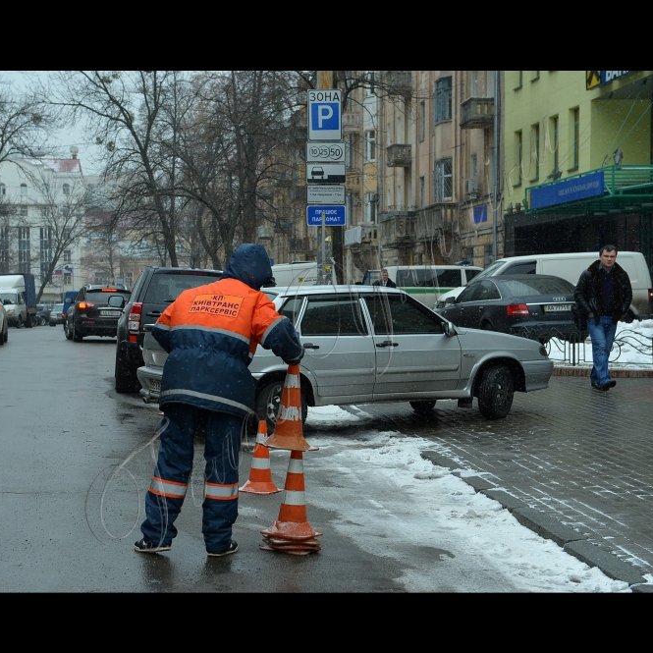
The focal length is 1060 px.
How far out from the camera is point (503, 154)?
37.7 metres

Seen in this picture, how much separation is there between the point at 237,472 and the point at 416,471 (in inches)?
128

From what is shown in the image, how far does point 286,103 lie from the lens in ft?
105

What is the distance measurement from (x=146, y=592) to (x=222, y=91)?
34296mm

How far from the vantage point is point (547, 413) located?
40.8 feet

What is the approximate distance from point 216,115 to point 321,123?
20327mm

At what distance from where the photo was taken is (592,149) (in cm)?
3046

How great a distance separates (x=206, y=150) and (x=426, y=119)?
38.2ft

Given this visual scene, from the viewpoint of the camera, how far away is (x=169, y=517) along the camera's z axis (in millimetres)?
5937

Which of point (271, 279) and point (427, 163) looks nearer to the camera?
point (271, 279)

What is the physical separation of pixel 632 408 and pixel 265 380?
4851 millimetres

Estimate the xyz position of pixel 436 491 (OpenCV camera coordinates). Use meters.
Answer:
(0.84, 1.26, 8.11)

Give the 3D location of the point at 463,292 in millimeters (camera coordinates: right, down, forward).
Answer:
(2635, -659, 20387)

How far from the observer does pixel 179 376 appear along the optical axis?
583 centimetres

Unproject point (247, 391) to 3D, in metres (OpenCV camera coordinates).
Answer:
(-0.44, 0.36, 5.93)

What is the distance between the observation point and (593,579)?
5.56m

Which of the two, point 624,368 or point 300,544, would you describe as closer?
point 300,544

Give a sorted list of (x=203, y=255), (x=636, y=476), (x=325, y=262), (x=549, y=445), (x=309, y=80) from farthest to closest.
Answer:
(x=203, y=255)
(x=309, y=80)
(x=325, y=262)
(x=549, y=445)
(x=636, y=476)

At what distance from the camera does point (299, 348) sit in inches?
236

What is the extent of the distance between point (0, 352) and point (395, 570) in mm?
19892

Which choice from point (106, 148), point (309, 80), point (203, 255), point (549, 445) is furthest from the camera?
point (203, 255)

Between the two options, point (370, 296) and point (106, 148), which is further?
point (106, 148)

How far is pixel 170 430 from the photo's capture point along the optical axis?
5.92 meters
